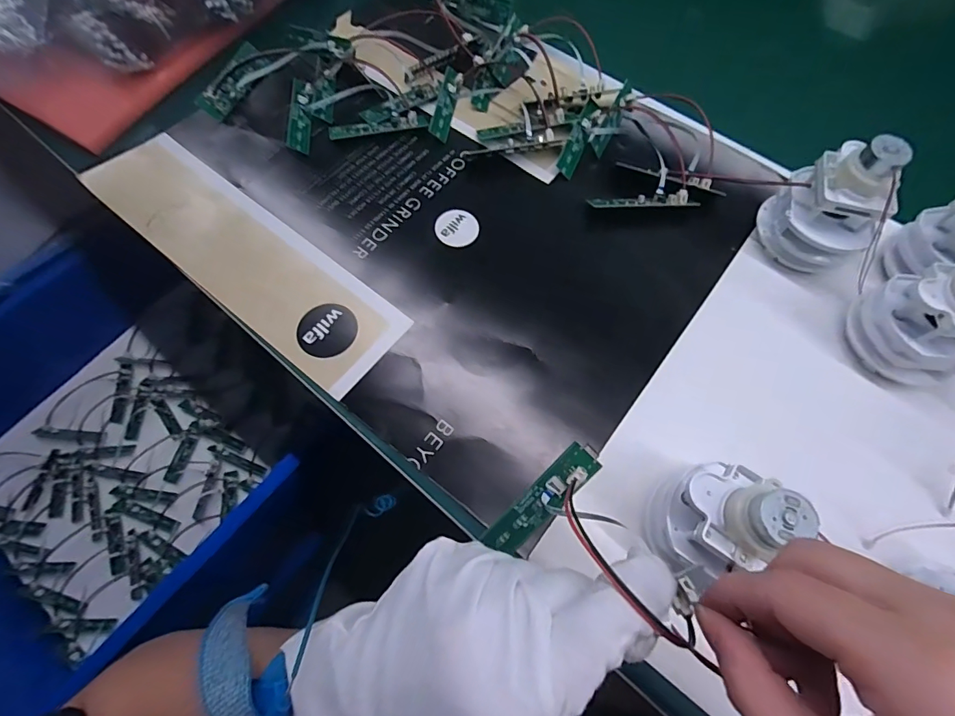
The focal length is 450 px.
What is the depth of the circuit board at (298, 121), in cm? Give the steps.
Edges: (304, 82), (297, 151)
Physical span: about 6.0 cm
Span in the image = sqrt((304 - 297)^2 + (151 - 82)^2) = 69 px
Distance = focal length * physical span / span in the image = 450 * 6.0 / 69 = 39.1 cm
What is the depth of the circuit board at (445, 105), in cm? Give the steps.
Edges: (454, 69), (436, 138)
Physical span: about 6.2 cm
Span in the image = sqrt((454 - 436)^2 + (138 - 69)^2) = 71 px
Distance = focal length * physical span / span in the image = 450 * 6.2 / 71 = 39.3 cm
